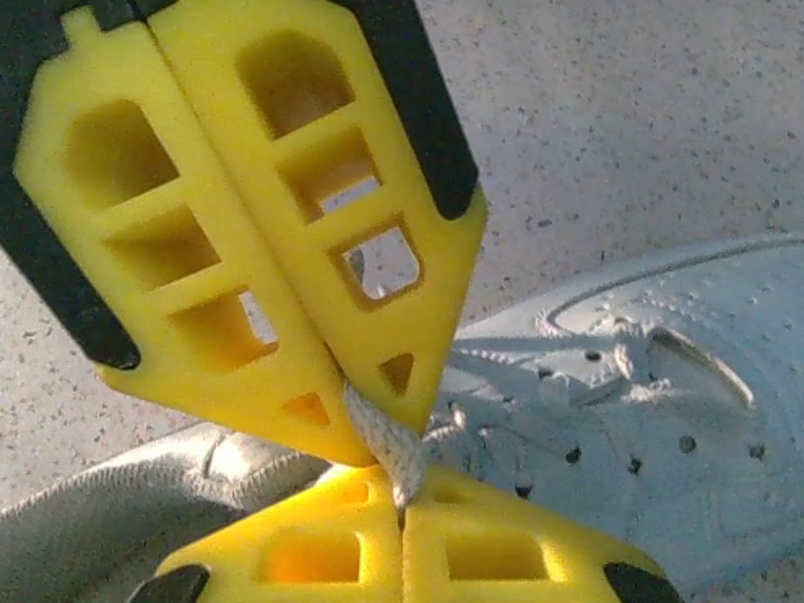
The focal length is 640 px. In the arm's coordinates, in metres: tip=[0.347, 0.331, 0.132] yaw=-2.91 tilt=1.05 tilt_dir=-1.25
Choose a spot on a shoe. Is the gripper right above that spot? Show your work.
Shoe: at (704, 400)
Where the gripper would land: (403, 496)
Gap right in the picture ≈ 0.059 m
Gap up in the picture ≈ 0.026 m
Picture right, in the arm's axes = (cos(yaw), sin(yaw)) = (cos(-2.91), sin(-2.91)) = (-0.973, -0.230)
Picture up, in the arm's axes = (-sin(yaw), cos(yaw)) = (0.230, -0.973)
Move = gap right × picture right + gap up × picture up = 0.059 × (-0.973, -0.230) + 0.026 × (0.230, -0.973) = (-0.051, -0.039) m
Target = tip + move = (0.347, 0.331) + (-0.051, -0.039) = (0.296, 0.292) m
Distance to move = √((-0.051)² + (-0.039)²) = 0.064 m
Lined up (within 0.02 m)? 0.064 ≥ 0.02, so no
